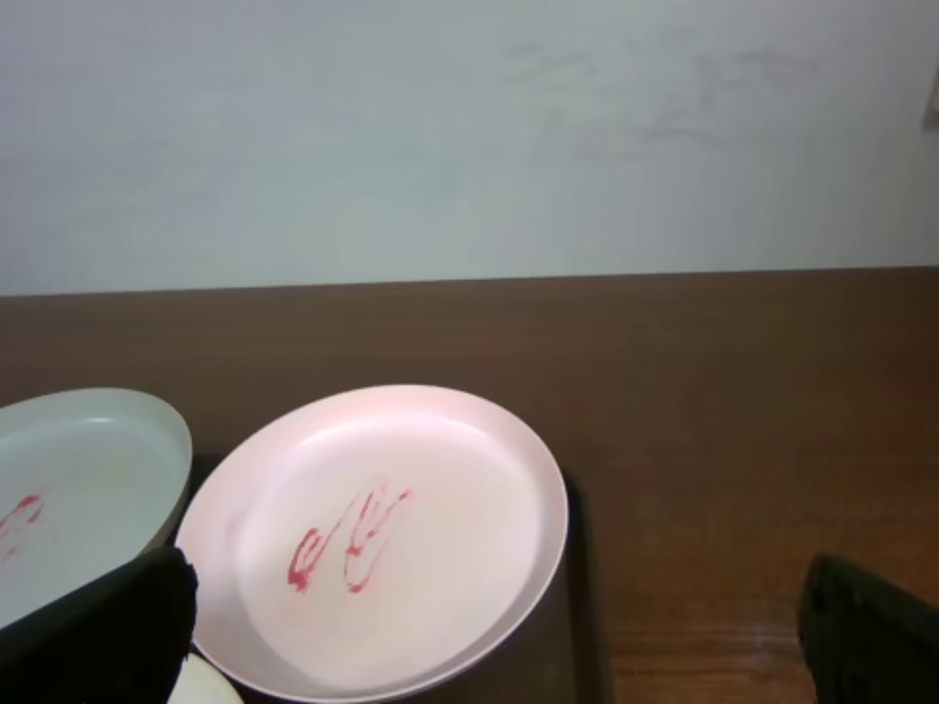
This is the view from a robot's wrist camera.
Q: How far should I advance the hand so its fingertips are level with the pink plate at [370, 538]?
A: 178mm
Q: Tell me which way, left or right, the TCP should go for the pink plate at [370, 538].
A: left
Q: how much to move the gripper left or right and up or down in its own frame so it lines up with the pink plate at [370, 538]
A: left by 63mm / down by 148mm
